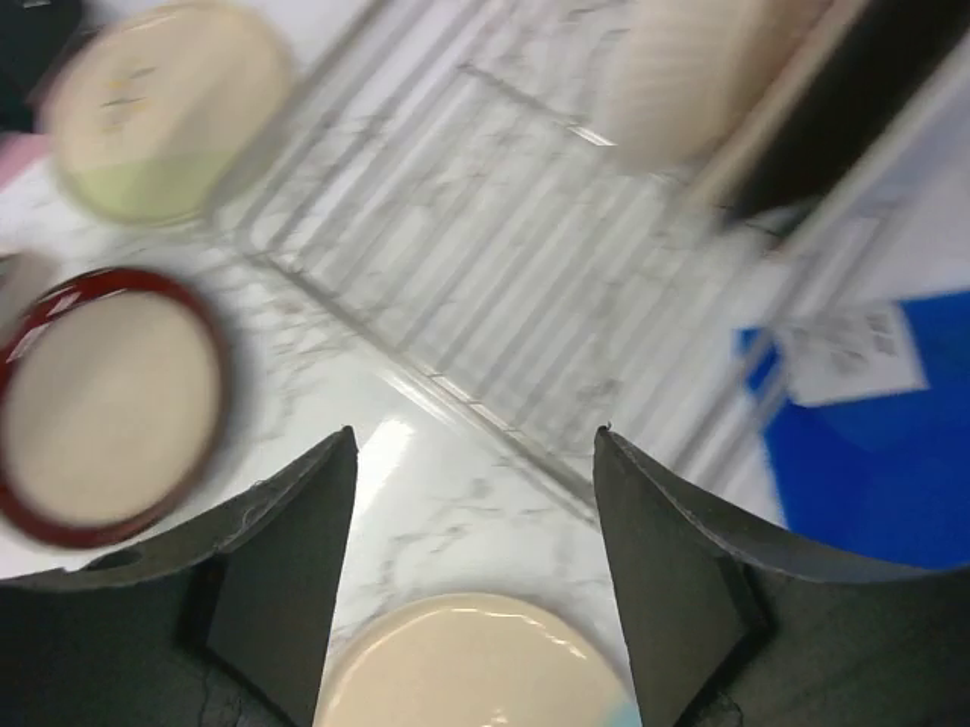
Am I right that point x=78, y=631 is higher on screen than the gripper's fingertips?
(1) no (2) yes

(1)

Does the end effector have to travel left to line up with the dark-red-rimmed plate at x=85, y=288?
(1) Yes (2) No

(1)

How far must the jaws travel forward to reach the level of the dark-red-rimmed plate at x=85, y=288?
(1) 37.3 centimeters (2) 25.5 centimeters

(2)

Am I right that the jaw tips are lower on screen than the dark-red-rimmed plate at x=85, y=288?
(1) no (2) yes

(2)

